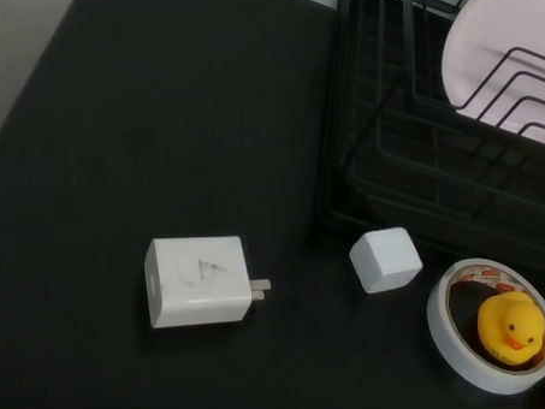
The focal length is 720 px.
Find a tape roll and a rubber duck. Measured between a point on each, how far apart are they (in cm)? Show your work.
Tape roll: at (491, 379), depth: about 48.0 cm
Rubber duck: at (510, 320), depth: about 49.6 cm
Difference in the image plane: about 3.8 cm
Depth difference = 49.6 - 48.0 = 1.6 cm
Distance = sqrt(difference in the image plane^2 + depth difference^2) = sqrt(3.8^2 + 1.6^2) = 4.1 cm
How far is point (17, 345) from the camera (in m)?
0.39
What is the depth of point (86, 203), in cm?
47.1
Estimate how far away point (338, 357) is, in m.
0.47
